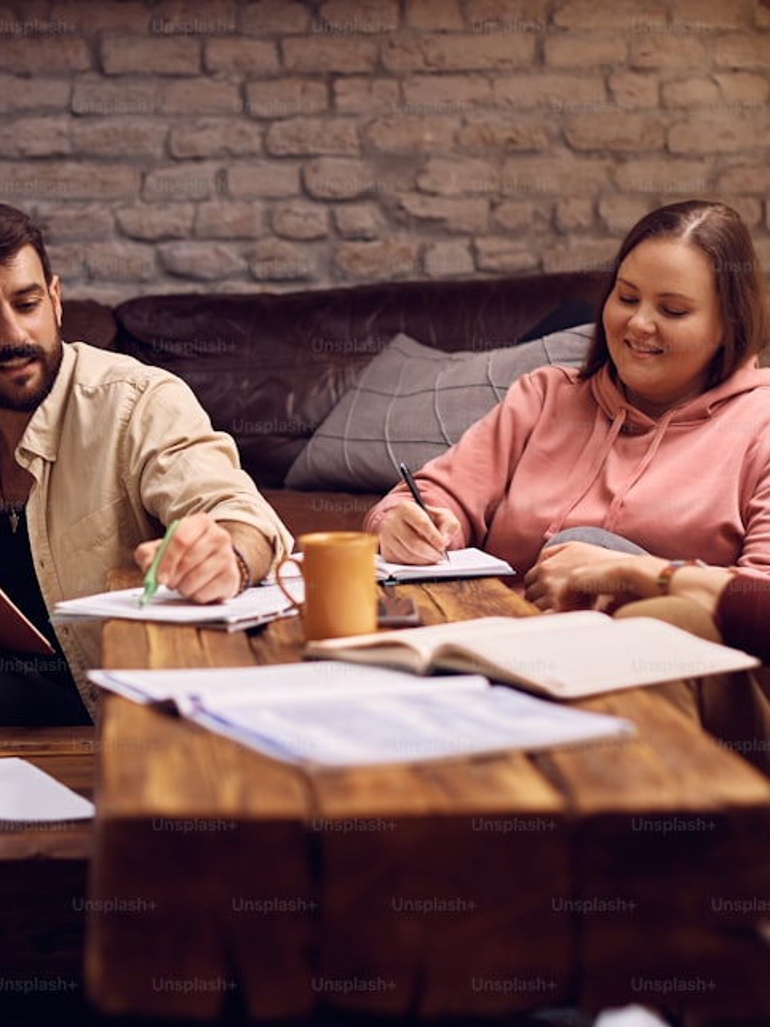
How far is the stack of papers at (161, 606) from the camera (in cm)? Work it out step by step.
Opposite edges: (52, 614), (295, 606)
Physical size ≈ 26.9 cm
Size in pixels = √((295 - 52)² + (614 - 606)²) = 243 px
Focal length ≈ 1490 px
Distance = focal length × physical size / size in pixels = 1490 × 26.9 / 243 = 164.9 cm
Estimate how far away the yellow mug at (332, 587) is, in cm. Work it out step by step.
Opposite edges: (337, 531), (337, 639)
Physical size ≈ 10.6 cm
Size in pixels = 639 - 531 = 108 px
Distance = focal length × physical size / size in pixels = 1490 × 10.6 / 108 = 146.2 cm
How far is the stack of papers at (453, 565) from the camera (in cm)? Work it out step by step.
Opposite edges: (376, 572), (508, 563)
Physical size ≈ 16.9 cm
Size in pixels = √((508 - 376)² + (572 - 563)²) = 132 px
Distance = focal length × physical size / size in pixels = 1490 × 16.9 / 132 = 190.8 cm
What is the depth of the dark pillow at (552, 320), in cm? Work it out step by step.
Opposite edges: (519, 338), (594, 316)
Physical size ≈ 19.5 cm
Size in pixels = √((594 - 519)² + (338 - 316)²) = 78 px
Distance = focal length × physical size / size in pixels = 1490 × 19.5 / 78 = 372.5 cm
